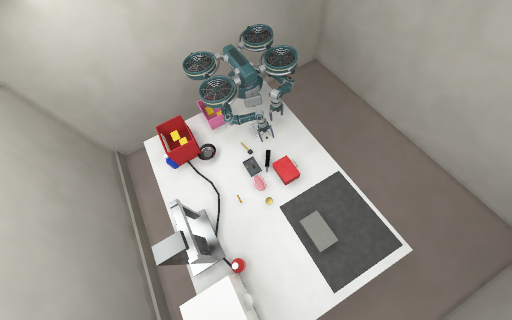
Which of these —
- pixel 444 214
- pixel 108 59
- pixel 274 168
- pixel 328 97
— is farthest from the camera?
pixel 328 97

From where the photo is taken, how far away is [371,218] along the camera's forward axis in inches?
53.15

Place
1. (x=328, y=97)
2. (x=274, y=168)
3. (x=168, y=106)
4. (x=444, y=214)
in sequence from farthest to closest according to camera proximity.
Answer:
(x=328, y=97) → (x=168, y=106) → (x=444, y=214) → (x=274, y=168)

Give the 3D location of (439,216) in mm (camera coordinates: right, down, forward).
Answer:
(1792, 552, 1976)

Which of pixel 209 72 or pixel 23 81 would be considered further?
pixel 23 81

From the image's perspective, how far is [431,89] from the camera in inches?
74.26

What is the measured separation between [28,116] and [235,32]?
2006 mm

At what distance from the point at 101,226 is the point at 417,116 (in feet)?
10.683

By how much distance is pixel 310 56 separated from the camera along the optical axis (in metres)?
3.047

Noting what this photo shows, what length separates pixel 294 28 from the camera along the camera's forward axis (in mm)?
2522

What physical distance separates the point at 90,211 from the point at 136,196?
697 millimetres

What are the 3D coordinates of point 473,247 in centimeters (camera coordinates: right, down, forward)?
(197.1, 79.3, 183.3)

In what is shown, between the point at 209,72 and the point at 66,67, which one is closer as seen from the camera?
the point at 209,72

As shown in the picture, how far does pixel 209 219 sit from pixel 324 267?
82.7 cm

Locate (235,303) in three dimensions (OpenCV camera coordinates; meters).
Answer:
(-0.101, 0.707, 0.997)

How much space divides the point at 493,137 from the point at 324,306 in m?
1.917

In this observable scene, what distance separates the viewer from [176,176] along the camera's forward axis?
166.5cm

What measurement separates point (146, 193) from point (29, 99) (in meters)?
1.320

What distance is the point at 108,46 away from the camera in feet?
5.654

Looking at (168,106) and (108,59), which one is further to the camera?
(168,106)

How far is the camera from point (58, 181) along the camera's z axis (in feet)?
5.245

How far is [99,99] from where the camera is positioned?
201.4 centimetres

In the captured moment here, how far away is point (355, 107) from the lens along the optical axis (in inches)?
104.37
